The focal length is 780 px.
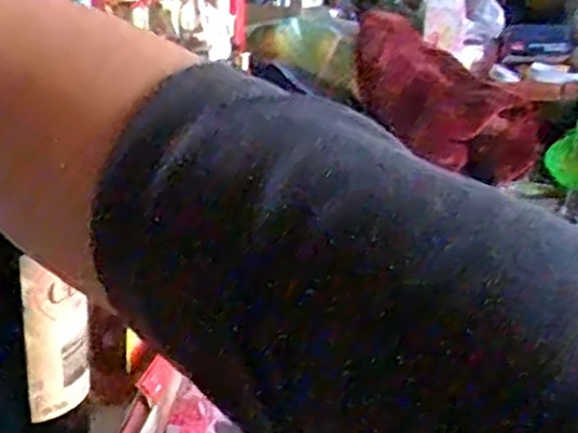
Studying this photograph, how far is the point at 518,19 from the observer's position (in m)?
1.910

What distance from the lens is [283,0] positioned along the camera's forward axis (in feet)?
6.009

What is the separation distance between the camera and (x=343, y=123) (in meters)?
0.243

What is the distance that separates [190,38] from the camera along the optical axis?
93.3cm

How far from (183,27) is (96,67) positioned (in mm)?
707

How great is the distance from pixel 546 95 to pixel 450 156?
1.314ft

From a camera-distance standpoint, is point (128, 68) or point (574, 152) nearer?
point (128, 68)

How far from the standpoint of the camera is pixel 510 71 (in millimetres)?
1786

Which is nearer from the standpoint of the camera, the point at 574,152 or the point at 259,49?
the point at 259,49

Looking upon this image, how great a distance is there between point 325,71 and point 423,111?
20.5 cm

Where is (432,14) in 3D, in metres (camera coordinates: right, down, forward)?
(0.328, -0.461, 1.759)

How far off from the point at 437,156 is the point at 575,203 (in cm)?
60.7

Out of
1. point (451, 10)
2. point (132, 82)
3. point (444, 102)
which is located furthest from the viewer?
point (451, 10)

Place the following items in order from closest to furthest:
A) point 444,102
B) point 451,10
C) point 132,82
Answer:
point 132,82 < point 444,102 < point 451,10

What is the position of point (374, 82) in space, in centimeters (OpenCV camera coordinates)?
(15.1, -23.7, 136.4)

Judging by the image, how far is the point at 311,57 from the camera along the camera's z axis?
146.0 centimetres

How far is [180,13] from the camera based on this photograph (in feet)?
3.034

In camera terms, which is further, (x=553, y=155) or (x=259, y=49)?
(x=553, y=155)

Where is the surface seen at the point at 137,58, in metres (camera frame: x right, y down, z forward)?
(-0.048, -0.050, 0.249)

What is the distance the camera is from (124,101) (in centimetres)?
25.2

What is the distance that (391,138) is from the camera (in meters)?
0.249

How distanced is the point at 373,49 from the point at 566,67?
694 mm
